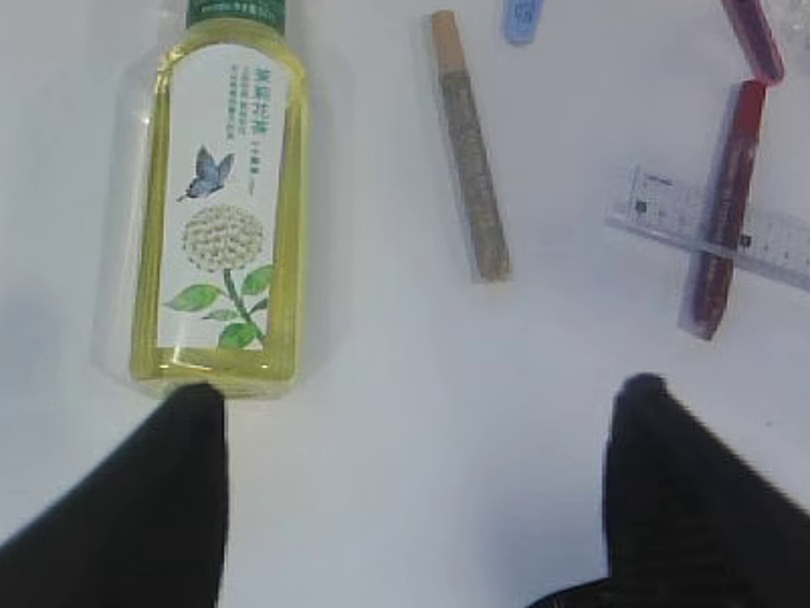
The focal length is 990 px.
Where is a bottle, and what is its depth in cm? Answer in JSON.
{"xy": [223, 247], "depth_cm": 35.3}
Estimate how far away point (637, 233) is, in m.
0.45
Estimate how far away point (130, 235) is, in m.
0.41
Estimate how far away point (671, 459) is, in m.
0.10
